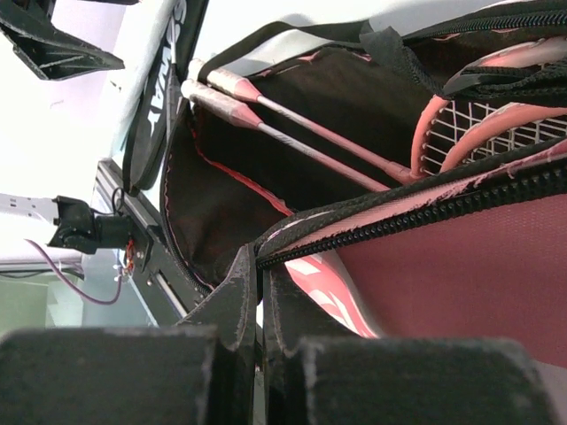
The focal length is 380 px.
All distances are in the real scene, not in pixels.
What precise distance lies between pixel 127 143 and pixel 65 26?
0.295m

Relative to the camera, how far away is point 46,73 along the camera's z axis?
37.7 cm

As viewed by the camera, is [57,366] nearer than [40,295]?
Yes

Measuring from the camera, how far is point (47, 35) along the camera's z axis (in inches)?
13.21

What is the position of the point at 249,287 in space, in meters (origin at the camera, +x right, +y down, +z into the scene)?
(-0.009, 0.020, 0.101)

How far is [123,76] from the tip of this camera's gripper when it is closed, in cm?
62.9

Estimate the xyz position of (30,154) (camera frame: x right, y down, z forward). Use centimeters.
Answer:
(-58.3, -13.4, 84.4)

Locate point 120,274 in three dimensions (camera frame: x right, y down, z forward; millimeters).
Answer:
(-333, 125, 757)

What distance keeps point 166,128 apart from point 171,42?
15.3 cm

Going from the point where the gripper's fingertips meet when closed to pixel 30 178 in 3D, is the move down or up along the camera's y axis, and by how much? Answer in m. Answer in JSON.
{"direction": "up", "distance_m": 0.097}

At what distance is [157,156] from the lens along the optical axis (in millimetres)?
652

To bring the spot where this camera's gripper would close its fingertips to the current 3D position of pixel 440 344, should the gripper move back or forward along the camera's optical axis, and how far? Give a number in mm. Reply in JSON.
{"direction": "back", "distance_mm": 115}

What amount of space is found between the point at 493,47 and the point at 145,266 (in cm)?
60.7

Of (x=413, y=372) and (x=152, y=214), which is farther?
(x=152, y=214)

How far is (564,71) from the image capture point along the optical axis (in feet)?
0.613

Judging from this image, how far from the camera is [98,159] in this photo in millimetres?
942

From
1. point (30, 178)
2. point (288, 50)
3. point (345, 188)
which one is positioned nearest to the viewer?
point (345, 188)

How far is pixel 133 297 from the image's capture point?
707 millimetres

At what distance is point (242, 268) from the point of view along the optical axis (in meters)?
0.117

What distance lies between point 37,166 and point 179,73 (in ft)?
1.621

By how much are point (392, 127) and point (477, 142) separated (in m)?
0.088

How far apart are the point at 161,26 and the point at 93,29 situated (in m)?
0.264

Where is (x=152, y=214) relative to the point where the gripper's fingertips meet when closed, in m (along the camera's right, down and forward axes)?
(-0.231, -0.013, 0.538)

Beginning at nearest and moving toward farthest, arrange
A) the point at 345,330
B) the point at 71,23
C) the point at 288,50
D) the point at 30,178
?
the point at 345,330 → the point at 288,50 → the point at 71,23 → the point at 30,178

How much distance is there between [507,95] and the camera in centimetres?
20.7

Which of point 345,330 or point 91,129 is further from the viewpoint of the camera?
point 91,129

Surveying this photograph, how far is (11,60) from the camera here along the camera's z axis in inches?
29.53
